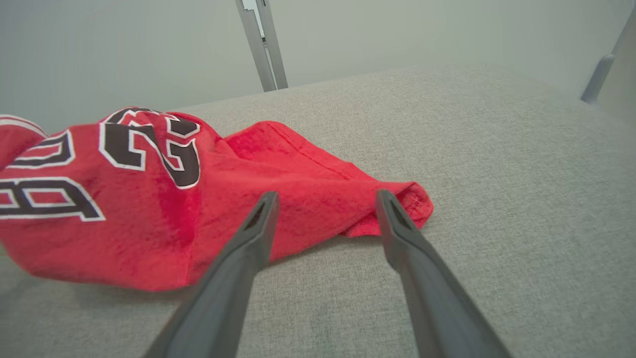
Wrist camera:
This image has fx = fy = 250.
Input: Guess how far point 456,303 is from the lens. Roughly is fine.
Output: 6 cm.
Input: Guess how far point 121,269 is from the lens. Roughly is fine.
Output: 15 cm.
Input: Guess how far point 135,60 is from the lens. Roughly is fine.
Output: 65 cm.
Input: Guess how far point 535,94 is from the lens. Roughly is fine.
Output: 30 cm.
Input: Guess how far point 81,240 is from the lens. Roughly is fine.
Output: 14 cm.
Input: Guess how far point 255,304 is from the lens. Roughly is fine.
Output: 16 cm.
